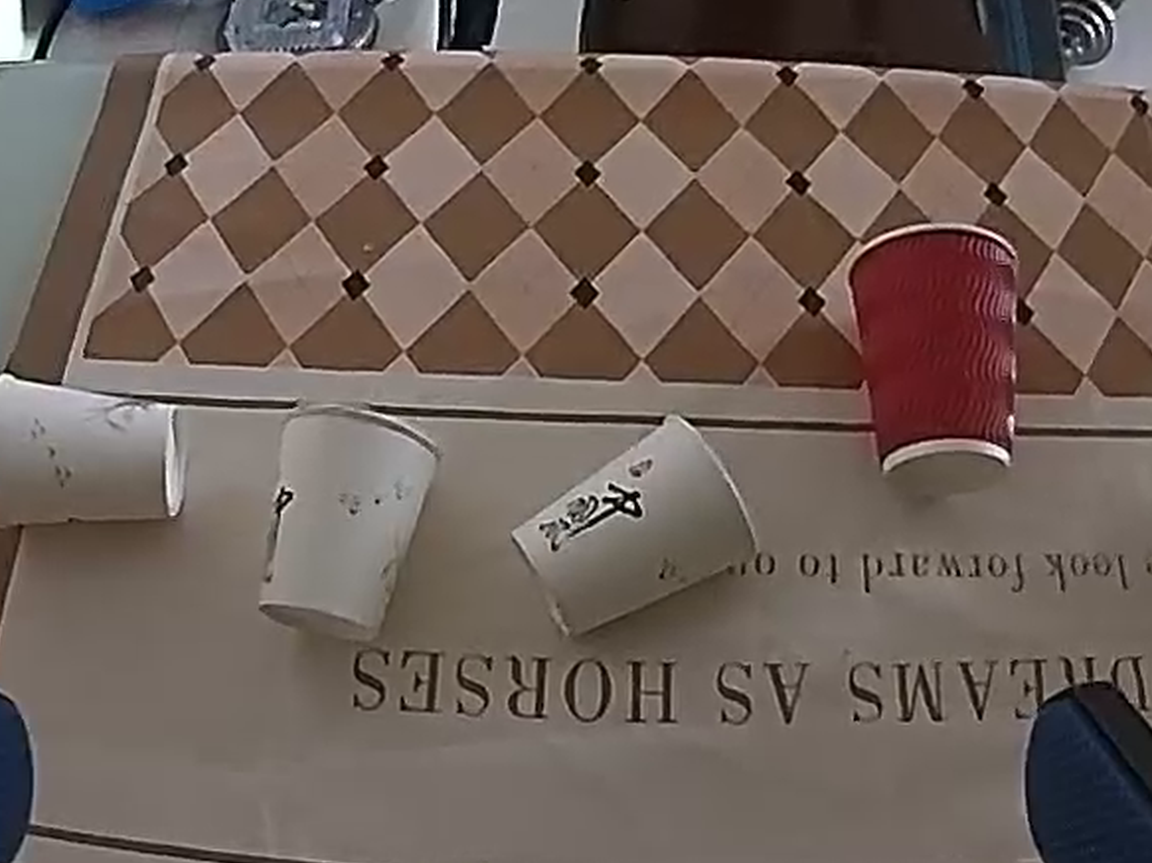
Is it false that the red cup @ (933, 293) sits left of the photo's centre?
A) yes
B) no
A
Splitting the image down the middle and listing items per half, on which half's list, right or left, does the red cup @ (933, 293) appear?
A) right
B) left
A
